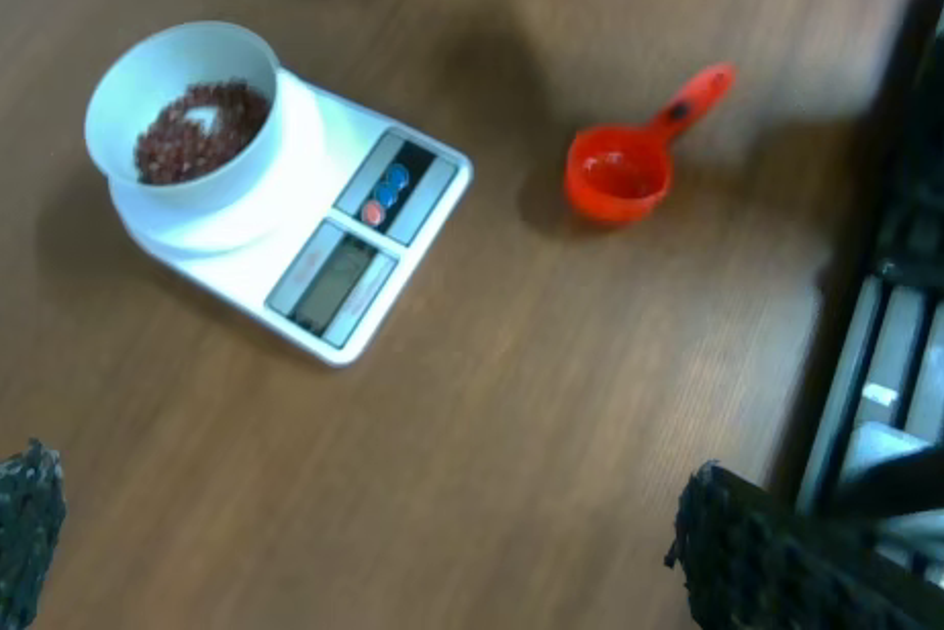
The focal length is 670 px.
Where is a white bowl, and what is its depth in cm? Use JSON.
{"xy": [205, 50], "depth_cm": 42.0}
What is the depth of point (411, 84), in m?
0.472
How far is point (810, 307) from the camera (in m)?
0.363
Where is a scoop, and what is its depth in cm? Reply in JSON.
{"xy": [618, 158], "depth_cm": 40.5}
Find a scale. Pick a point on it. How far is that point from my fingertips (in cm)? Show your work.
Where the fingertips would meet: at (375, 498), depth ≈ 9.5 cm
Scale: at (309, 252), depth ≈ 40.2 cm
Forward = object depth − fingertip depth = 40.2 − 9.5 = 30.7 cm
Right of the fingertips ≈ -4.3 cm
Down from the fingertips ≈ -4.0 cm
Distance = √(forward² + right² + down²) = √(30.7² + (-4.3)² + (-4.0)²) = 31.3 cm
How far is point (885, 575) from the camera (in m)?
0.064
